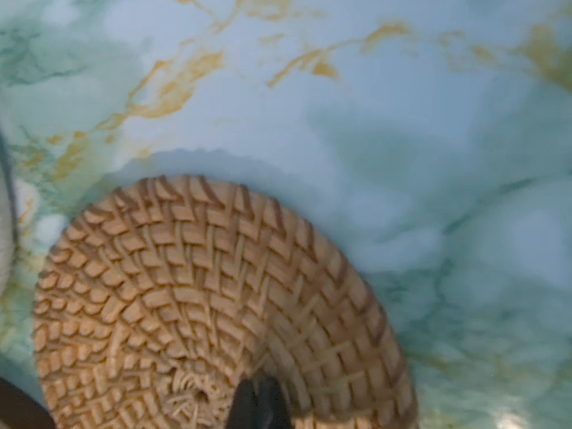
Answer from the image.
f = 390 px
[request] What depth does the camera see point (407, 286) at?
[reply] about 9.0 centimetres
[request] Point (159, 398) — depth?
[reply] about 10.5 centimetres
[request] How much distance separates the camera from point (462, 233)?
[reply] about 8.5 centimetres
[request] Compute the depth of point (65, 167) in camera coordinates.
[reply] about 9.9 centimetres
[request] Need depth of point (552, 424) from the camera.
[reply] about 9.3 centimetres
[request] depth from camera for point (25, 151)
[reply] about 10.0 centimetres
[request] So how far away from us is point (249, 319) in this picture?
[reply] about 9.4 centimetres
